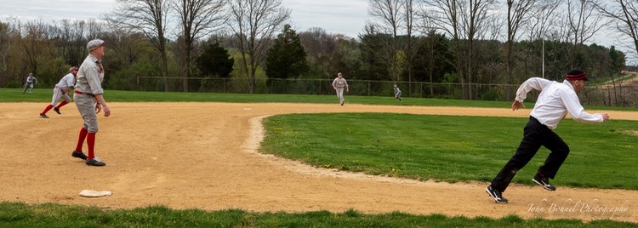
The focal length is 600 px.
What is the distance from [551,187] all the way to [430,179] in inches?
72.5

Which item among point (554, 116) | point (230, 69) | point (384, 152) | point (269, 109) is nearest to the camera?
point (554, 116)

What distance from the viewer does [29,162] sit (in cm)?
1008

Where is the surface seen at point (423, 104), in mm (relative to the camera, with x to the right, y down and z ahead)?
(6540, -614, 37969)

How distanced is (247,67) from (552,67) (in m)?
33.6

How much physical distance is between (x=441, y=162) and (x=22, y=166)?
23.7ft

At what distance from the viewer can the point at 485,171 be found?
1023 cm

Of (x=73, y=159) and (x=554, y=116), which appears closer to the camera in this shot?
(x=554, y=116)

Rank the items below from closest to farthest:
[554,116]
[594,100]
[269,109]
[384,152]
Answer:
[554,116] < [384,152] < [269,109] < [594,100]

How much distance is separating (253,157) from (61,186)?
401 cm

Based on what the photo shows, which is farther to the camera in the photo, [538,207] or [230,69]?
[230,69]

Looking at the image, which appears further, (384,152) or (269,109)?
(269,109)

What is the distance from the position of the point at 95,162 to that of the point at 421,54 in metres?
58.0

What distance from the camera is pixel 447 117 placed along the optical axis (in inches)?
973

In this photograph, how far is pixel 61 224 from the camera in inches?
228

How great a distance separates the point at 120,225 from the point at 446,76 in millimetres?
60082

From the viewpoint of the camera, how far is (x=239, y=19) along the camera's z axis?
6488cm

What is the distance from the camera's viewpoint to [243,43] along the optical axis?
68812 mm

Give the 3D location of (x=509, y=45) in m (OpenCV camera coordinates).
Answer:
(17.14, -6.14, 54.28)

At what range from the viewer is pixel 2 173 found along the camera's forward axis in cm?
896

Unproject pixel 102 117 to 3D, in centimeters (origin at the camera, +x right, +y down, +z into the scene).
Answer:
(-659, 12, 1842)

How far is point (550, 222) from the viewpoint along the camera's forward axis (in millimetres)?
6445

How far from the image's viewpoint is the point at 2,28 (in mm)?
71562
